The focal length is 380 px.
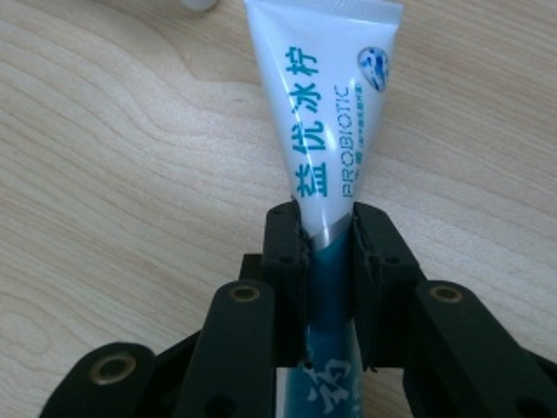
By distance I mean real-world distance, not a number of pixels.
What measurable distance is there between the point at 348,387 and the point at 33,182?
0.474 feet

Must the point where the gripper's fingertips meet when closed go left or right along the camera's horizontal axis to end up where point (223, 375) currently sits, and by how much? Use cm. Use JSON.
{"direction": "left", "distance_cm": 2.0}

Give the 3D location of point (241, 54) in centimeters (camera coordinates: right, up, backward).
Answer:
(-1.5, 6.1, -15.1)

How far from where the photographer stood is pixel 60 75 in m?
0.160

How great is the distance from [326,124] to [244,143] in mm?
62

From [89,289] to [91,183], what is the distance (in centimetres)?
4.2

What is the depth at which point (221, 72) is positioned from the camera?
151mm

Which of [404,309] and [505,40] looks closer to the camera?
[404,309]

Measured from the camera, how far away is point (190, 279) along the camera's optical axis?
0.142 meters

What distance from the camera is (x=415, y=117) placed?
13.7 centimetres

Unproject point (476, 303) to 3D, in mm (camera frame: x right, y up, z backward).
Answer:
(35, -17, -66)

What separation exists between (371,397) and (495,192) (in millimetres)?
83

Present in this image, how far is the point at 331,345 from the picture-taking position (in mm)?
91

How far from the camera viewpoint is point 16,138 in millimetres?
160

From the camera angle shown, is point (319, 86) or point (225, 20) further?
point (225, 20)

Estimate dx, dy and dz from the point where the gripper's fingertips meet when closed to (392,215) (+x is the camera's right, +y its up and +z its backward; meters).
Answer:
(0.028, 0.004, -0.022)

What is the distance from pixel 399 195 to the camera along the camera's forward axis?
135mm

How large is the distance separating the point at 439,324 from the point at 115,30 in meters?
0.166

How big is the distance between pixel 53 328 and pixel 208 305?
2.44 inches

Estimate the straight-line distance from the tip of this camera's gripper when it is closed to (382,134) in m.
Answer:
0.050

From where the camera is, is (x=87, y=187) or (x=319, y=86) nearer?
(x=319, y=86)

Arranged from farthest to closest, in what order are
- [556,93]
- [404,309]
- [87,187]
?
[87,187] → [556,93] → [404,309]

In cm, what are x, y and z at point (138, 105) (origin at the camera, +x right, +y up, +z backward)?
(-5.6, 4.2, -15.4)

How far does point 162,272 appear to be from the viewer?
0.472ft

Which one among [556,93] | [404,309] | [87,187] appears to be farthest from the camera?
[87,187]

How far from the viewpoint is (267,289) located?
0.072 meters

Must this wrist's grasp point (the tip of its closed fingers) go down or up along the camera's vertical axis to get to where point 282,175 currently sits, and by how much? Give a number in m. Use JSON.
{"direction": "up", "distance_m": 0.019}
